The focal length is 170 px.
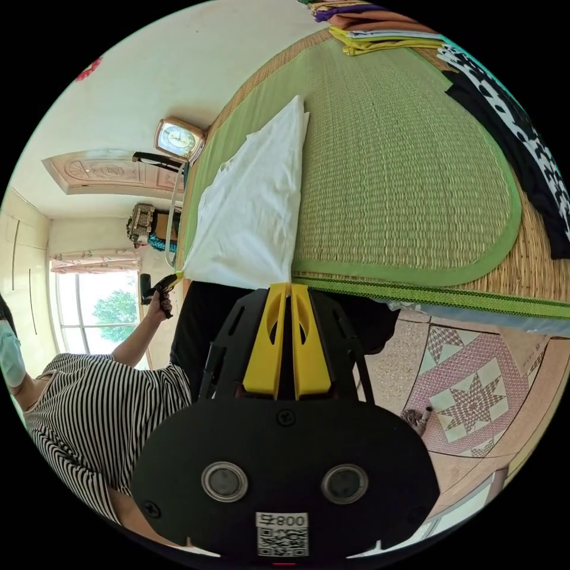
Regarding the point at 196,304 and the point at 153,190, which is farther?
the point at 153,190

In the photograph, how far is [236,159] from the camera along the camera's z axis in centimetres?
47.2

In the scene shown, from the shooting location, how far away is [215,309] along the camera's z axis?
2.245 ft

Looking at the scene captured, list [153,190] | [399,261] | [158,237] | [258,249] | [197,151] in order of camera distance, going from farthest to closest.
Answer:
[158,237] → [153,190] → [197,151] → [258,249] → [399,261]

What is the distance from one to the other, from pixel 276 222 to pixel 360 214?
0.467 feet

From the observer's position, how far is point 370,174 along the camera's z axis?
0.174m

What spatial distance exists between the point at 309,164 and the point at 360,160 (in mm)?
100

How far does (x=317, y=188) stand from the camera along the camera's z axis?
0.236 meters

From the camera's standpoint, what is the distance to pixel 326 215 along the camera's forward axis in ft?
0.743

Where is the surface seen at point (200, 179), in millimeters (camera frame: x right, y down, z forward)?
(-555, -739, 891)

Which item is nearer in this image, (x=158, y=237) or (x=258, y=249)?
(x=258, y=249)

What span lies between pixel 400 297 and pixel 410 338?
754 millimetres

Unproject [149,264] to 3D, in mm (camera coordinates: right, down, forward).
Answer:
(-2888, -549, 2892)

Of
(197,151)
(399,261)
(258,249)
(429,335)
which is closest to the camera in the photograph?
(399,261)

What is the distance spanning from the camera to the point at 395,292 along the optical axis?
164 millimetres

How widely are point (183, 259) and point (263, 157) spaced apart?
40.96 inches

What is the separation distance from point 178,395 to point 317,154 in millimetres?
654

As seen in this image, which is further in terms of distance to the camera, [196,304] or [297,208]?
[196,304]

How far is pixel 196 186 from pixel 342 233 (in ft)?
3.919

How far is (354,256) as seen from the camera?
0.198m

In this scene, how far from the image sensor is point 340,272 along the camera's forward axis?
0.701ft

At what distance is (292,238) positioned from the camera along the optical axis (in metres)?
0.253

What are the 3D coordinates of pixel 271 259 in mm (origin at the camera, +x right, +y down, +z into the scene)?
(-22, -53, 283)
